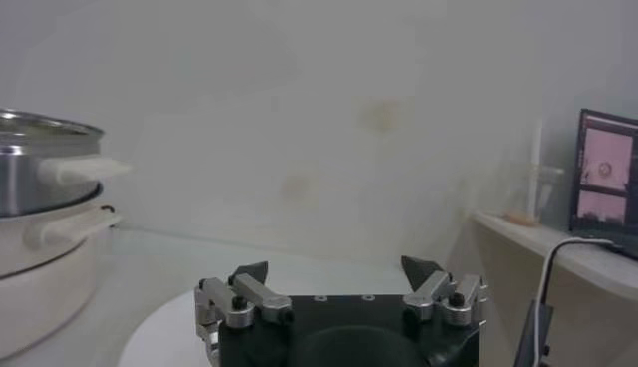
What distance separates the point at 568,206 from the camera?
2.353ft

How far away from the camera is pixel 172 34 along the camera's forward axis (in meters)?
0.63

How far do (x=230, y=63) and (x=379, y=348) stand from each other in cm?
62.8

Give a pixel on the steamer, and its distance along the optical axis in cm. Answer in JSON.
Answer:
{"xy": [44, 206], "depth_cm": 30.8}

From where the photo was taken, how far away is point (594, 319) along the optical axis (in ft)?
2.44

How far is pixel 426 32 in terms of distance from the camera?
65.2 centimetres

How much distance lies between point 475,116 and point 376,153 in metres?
0.22

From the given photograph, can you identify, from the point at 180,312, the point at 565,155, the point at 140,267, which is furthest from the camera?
the point at 565,155

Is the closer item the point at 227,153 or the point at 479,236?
the point at 227,153

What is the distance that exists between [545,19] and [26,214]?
898 millimetres

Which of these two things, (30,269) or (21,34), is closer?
(30,269)

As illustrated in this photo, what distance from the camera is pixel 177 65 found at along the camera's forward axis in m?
0.65

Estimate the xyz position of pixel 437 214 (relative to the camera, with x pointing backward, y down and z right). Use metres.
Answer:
(-0.726, 0.056, 0.256)

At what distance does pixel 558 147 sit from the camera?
0.72 meters

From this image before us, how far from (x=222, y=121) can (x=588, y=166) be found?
2.457ft

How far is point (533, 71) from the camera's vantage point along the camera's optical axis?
68.4 centimetres

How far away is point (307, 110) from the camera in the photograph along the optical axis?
66.2cm

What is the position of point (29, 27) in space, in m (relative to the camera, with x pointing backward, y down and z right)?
(-0.617, -0.306, -0.552)
